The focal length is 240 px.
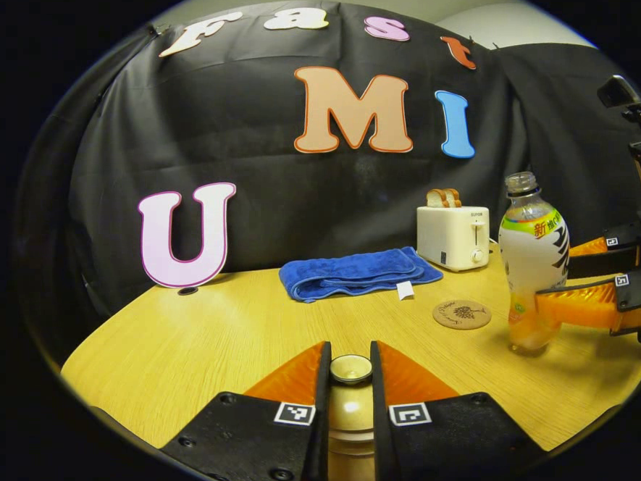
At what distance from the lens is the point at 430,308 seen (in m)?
0.308

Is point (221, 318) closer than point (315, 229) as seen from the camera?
Yes

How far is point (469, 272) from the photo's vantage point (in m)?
0.441

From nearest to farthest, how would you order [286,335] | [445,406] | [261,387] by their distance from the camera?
[445,406] → [261,387] → [286,335]

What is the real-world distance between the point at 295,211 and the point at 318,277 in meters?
0.252

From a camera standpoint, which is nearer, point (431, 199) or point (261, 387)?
point (261, 387)

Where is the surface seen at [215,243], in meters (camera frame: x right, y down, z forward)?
(-0.279, 0.008, 0.570)

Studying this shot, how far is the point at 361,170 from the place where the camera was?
610 millimetres

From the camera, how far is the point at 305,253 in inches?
25.59

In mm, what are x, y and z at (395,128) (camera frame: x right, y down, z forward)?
(210, -380, 587)

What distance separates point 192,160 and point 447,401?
70.1 centimetres

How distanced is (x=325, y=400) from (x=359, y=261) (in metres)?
0.446

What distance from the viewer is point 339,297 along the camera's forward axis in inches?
15.91

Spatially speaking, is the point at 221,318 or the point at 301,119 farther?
the point at 301,119

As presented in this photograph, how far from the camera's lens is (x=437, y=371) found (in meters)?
0.167

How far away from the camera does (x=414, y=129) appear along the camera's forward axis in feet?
1.956

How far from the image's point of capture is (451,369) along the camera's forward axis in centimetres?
16.3

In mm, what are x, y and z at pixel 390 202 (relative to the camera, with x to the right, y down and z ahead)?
(202, -128, 645)

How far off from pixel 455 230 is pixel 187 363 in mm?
552

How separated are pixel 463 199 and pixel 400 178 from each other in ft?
0.849

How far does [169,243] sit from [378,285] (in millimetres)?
543

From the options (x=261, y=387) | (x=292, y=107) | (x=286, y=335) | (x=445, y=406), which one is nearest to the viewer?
(x=445, y=406)

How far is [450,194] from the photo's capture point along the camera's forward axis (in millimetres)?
521
